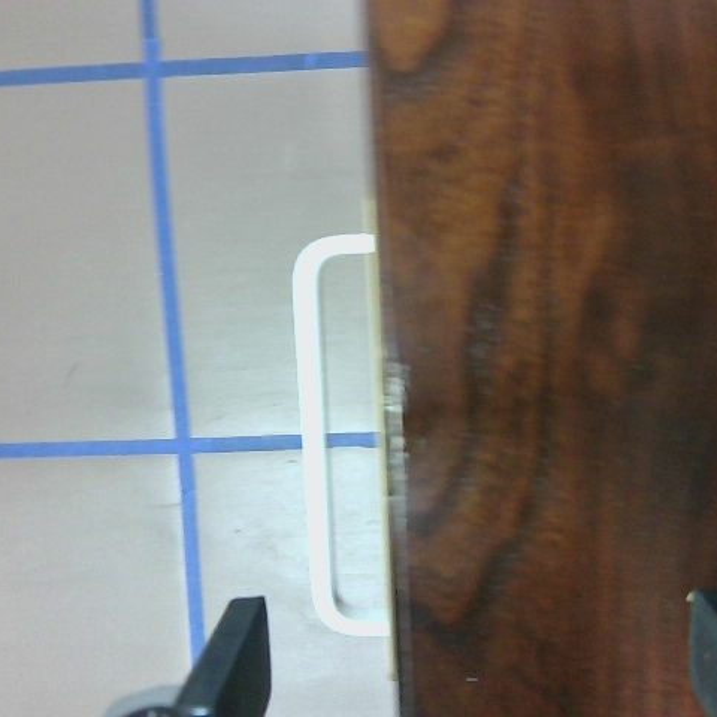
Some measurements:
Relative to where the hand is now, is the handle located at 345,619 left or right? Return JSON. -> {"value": "left"}
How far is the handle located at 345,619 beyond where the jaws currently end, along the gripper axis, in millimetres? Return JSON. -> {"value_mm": 284}
